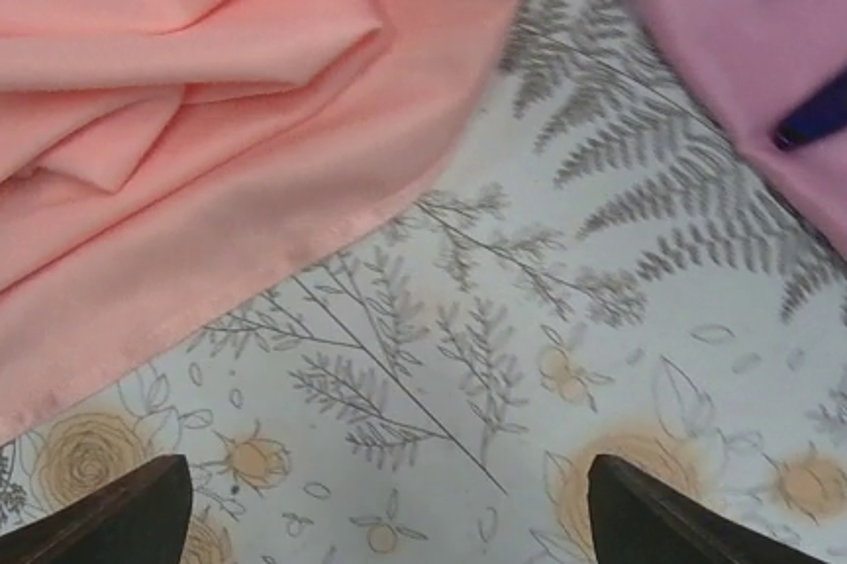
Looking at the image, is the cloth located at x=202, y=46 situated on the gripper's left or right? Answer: Left, as far as I can tell.
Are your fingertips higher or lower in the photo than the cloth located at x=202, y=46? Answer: The fingertips are lower in the photo.
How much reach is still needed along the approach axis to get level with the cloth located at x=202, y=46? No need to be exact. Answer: The cloth located at x=202, y=46: 12 centimetres.
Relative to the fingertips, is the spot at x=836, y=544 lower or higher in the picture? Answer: In the picture, the spot at x=836, y=544 appears lower than the fingertips.
